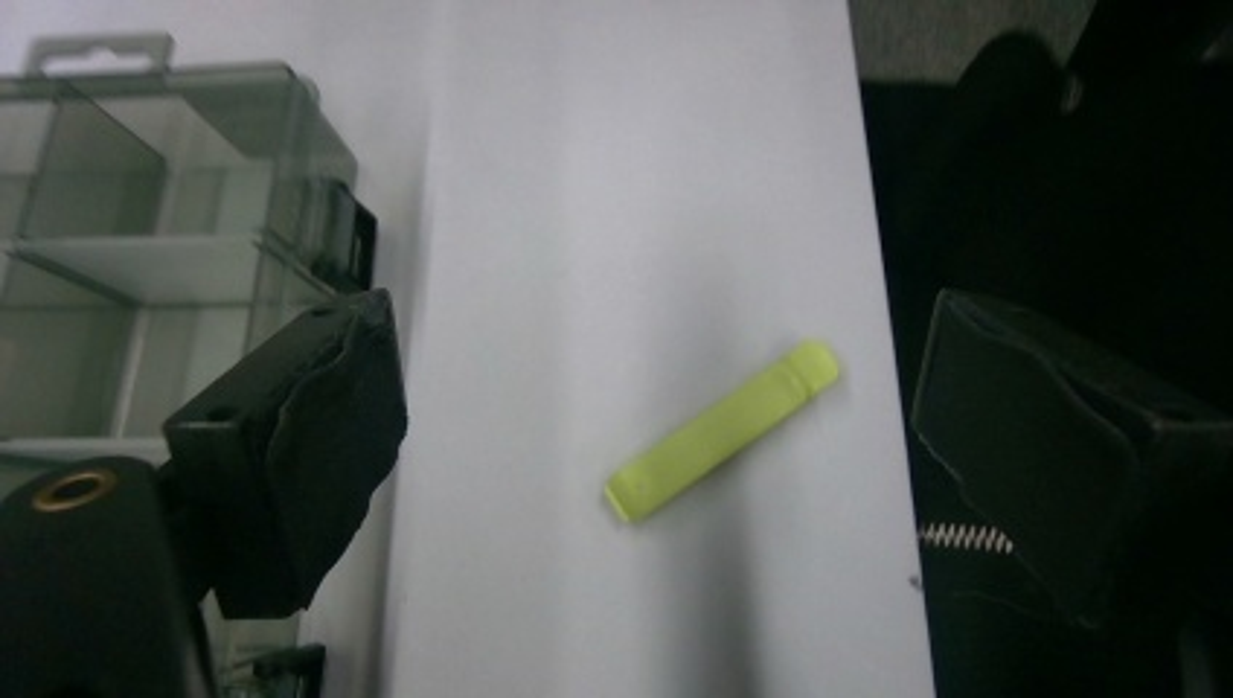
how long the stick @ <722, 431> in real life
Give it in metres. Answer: 0.070 metres
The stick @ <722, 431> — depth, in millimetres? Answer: 161 millimetres
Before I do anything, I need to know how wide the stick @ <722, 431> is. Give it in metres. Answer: 0.014 metres
